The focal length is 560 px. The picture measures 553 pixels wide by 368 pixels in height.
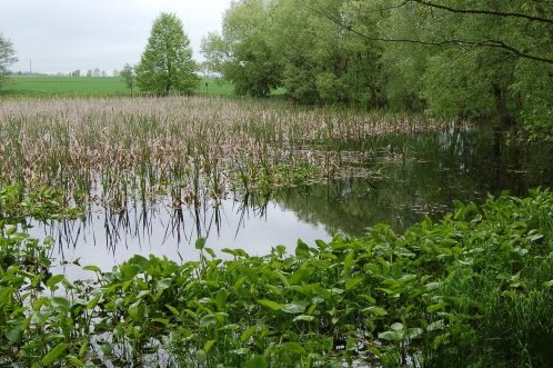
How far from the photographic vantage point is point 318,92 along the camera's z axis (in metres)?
38.5

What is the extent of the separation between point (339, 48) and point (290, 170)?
21326 millimetres

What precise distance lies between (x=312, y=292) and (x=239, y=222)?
4847 mm

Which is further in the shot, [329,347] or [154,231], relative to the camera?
[154,231]

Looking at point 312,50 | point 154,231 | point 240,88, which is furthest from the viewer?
point 240,88

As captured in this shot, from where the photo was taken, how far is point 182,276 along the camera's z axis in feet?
16.6

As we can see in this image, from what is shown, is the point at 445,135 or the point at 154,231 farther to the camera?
the point at 445,135

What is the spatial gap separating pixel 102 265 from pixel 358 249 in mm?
3346

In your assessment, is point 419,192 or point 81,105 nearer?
point 419,192

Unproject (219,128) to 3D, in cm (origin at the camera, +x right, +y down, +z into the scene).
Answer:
(-171, -167, 1728)

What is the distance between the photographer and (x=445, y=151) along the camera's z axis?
1761cm

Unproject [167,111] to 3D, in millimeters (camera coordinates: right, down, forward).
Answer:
(-3993, -2640, 21184)

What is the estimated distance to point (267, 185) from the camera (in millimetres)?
11978

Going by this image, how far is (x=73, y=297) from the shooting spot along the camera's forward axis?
18.1 feet

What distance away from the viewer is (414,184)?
12.3 metres

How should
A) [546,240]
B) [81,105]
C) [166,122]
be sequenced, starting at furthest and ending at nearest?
[81,105] → [166,122] → [546,240]

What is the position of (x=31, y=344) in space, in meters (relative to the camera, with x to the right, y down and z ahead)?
(-1.72, 1.13, 4.07)

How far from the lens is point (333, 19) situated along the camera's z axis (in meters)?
6.24

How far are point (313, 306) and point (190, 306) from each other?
3.66 feet

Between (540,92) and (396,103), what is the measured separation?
18.9 m

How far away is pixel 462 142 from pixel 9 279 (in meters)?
17.8

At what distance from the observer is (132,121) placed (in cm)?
1674

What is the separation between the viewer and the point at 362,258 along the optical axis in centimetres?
559
